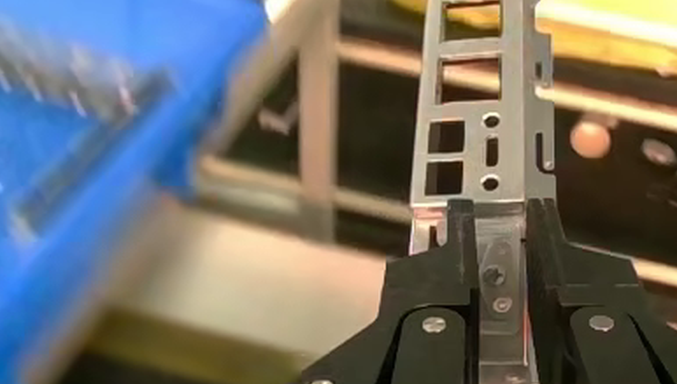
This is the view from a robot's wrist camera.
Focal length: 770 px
What's the distance from my viewpoint to the spot at (427, 274)?
Answer: Approximately 140mm
What's the distance from my viewpoint to the spot at (370, 377)?
Answer: Approximately 111mm
What's the distance from my viewpoint to the spot at (41, 181)?
Answer: Approximately 378mm
What's the distance from my viewpoint to the spot at (199, 230)?
Answer: Approximately 650mm
What's the distance from my viewpoint to the spot at (569, 99)?
Answer: Approximately 954mm
What's the distance from my viewpoint to the spot at (144, 325)?
Answer: Approximately 557mm
What's the range from the camera to the spot at (574, 202)?
Answer: Approximately 1306mm
